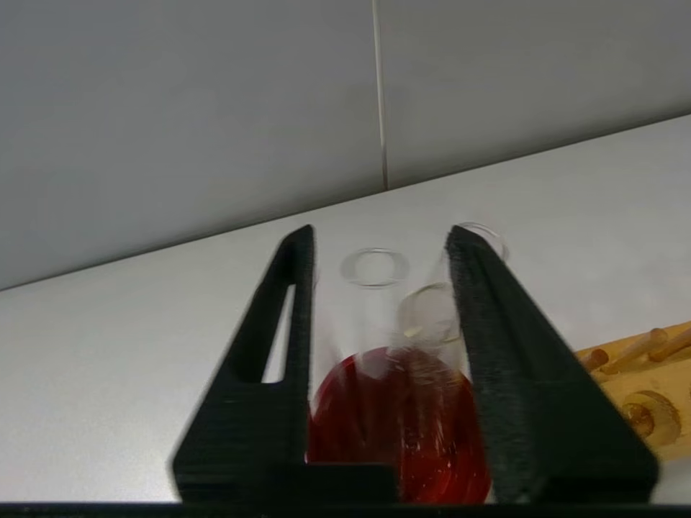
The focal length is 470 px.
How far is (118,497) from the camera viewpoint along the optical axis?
283mm

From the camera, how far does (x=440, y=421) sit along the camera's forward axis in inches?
8.43

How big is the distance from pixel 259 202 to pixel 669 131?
0.323m

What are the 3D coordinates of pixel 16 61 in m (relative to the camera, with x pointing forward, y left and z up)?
(0.218, 0.158, 0.095)

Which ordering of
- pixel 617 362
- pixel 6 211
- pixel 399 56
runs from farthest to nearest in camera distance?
pixel 6 211 > pixel 399 56 > pixel 617 362

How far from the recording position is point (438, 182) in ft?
1.183

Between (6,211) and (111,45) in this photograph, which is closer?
(111,45)

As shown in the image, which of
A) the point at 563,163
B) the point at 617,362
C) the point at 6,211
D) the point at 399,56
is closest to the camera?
the point at 617,362

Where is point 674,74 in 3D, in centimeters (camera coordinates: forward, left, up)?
(33.1, -23.6, 13.3)

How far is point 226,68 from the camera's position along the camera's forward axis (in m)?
0.249

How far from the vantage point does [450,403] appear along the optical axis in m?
0.215

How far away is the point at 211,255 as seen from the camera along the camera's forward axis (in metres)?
0.355

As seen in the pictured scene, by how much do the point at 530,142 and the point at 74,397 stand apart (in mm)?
385

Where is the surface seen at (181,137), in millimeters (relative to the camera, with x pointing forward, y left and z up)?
(282, 100, 74)

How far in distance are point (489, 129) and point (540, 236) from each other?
0.086 meters

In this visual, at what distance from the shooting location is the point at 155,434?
29.8 centimetres

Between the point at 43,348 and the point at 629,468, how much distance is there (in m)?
0.380

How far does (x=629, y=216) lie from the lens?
1.083 feet

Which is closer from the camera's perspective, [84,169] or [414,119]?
[84,169]

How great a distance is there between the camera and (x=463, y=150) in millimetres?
356

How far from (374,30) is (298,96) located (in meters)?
0.058

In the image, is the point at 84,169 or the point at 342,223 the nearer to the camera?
the point at 84,169

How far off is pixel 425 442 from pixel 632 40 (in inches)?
11.06
